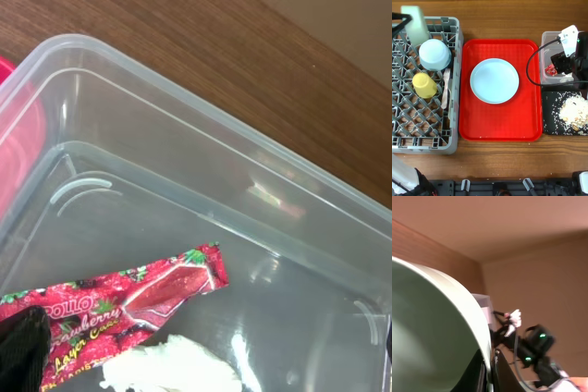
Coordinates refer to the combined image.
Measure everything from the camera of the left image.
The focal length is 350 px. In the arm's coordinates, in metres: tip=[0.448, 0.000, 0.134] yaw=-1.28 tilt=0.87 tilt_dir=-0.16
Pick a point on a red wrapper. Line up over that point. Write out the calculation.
Red wrapper: pixel (115, 299)
Going straight down, the gripper lands at: (124, 318)
Offset right in the picture: about -0.005 m
Offset up in the picture: about 0.010 m
Picture right, in the arm's axes = (cos(yaw), sin(yaw)) = (cos(-1.28), sin(-1.28)) = (0.287, -0.958)
Picture up, in the arm's axes = (-sin(yaw), cos(yaw)) = (0.958, 0.287)
Move = offset right * picture right + offset up * picture up = -0.005 * (0.287, -0.958) + 0.010 * (0.958, 0.287) = (0.008, 0.008) m
New position = tip + move = (0.448, 0.000) + (0.008, 0.008) = (0.456, 0.008) m
Length of the move = sqrt(0.008^2 + 0.008^2) = 0.011 m
Lined up before moving (within 0.02 m)? 0.011 < 0.02, so yes
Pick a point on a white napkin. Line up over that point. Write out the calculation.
White napkin: pixel (168, 365)
Going straight down, the gripper lands at: (124, 318)
Offset right in the picture: about 0.026 m
Offset up in the picture: about -0.024 m
Picture right, in the arm's axes = (cos(yaw), sin(yaw)) = (cos(-1.28), sin(-1.28)) = (0.287, -0.958)
Picture up, in the arm's axes = (-sin(yaw), cos(yaw)) = (0.958, 0.287)
Move = offset right * picture right + offset up * picture up = 0.026 * (0.287, -0.958) + (-0.024) * (0.958, 0.287) = (-0.016, -0.032) m
New position = tip + move = (0.448, 0.000) + (-0.016, -0.032) = (0.432, -0.032) m
Length of the move = sqrt((-0.016)^2 + (-0.032)^2) = 0.036 m
Lined up before moving (within 0.02 m)? 0.036 >= 0.02, so no
